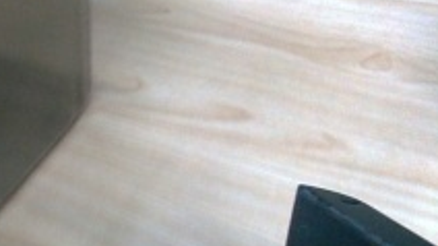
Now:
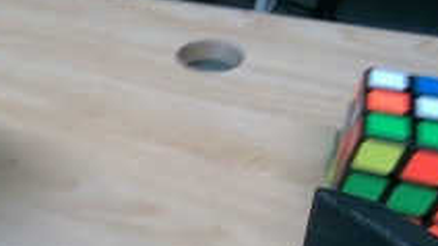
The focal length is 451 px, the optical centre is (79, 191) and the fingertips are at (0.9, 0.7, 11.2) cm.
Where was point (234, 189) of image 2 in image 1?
[347, 91]
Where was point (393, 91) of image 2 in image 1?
out of view
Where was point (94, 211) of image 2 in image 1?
[167, 116]
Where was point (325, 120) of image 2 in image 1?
out of view
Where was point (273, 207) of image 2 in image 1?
[401, 113]
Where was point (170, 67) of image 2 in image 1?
out of view
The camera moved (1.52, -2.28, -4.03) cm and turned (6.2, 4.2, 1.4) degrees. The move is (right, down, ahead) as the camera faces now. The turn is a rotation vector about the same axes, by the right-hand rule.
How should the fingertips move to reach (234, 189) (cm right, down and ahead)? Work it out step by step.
Match in image 1: (347, 91)
Lens distortion: small
Without the rotation = (347, 91) rotated by (-6.2, -4.2, -1.4) degrees = (298, 138)
Disparity in x = 298 − 234 = 64 px
Pixels from centre = 298 − 79 = 219 px
Depth = (focal length × move right − pixels from centre × move ahead) ÷ disparity = (451 × 1.52 − 219 × (-4.03)) ÷ 64 = (685.52 − (-882.57)) ÷ 64 = 1568.09 ÷ 64 = 24.5 cm
Right of the camera = (x − centre x) × depth ÷ focal length = (234 − 79) × 24.5 ÷ 451 = 8.4 cm
Down from the camera = (y − centre y) × depth ÷ focal length = (189 − 191) × 24.5 ÷ 451 = -0.1 cm
Offset = (right, down, depth) − fingertips = (8.4, -0.1, 24.5) − (0.9, 0.7, 11.2) = (7.5, -0.8, 13.3) cm
Is that point where the fingertips would close? no
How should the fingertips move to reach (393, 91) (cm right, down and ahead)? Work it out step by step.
Match in image 1: out of view, so can't triangulate
Estimated depth ≈ 19.7 cm
Right of the camera ≈ 13.9 cm
Down from the camera ≈ -4.4 cm
Offset = (right, down, depth) − fingertips = (13.9, -4.4, 19.7) − (0.9, 0.7, 11.2) = (13.0, -5.1, 8.5) cm
Is that point where the fingertips would close? no
